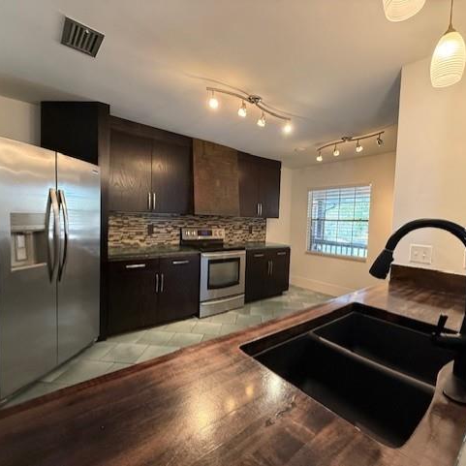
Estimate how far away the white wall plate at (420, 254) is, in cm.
173.3
